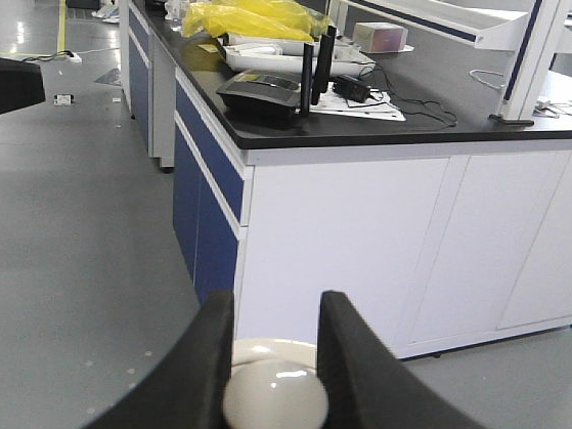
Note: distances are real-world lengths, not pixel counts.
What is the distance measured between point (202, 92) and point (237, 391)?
1223mm

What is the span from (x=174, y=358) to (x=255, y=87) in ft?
3.590

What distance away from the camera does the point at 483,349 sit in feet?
5.614

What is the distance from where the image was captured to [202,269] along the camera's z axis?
1.610m

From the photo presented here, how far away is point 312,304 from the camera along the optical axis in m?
1.317

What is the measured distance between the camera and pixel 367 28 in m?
1.899

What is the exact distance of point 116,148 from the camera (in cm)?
289.7

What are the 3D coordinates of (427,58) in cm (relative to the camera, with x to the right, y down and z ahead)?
(55.2, -61.2, 200.8)

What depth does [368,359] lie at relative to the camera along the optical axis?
9.0cm

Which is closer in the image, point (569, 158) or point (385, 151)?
point (385, 151)

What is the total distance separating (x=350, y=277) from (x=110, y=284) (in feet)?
2.998

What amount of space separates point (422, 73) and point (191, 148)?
32.64 inches

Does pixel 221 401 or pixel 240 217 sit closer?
pixel 221 401

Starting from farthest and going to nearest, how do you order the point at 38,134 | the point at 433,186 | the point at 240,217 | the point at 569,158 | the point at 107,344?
1. the point at 38,134
2. the point at 107,344
3. the point at 569,158
4. the point at 433,186
5. the point at 240,217

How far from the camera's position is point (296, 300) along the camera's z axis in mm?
1290

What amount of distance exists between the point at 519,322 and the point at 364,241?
0.777m

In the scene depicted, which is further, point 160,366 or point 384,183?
point 384,183

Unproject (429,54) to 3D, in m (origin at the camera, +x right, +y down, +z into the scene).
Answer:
(0.580, -0.651, 2.082)

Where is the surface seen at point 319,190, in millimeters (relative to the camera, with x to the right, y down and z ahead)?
(75, -54, 1140)

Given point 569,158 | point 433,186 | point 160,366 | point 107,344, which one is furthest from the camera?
point 107,344

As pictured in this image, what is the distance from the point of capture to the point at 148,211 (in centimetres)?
227.7

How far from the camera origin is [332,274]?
4.233 feet

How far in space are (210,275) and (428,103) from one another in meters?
0.782
